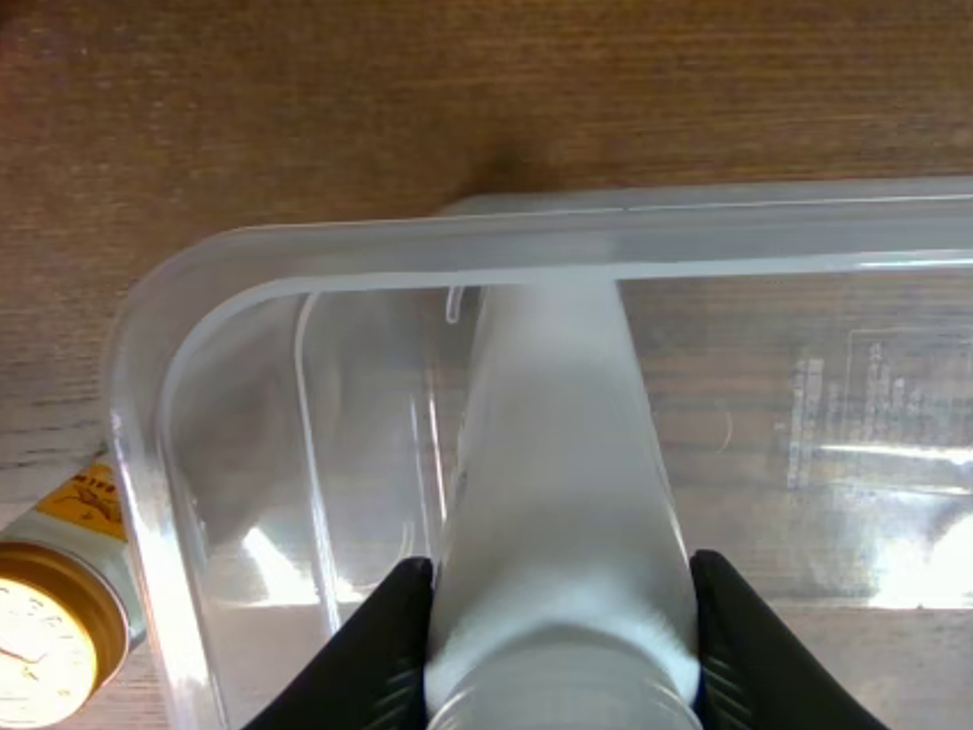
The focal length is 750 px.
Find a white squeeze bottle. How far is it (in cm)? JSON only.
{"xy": [559, 662], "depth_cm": 7.4}
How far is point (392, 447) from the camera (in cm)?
19.0
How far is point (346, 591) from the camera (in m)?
0.205
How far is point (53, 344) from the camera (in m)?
0.185
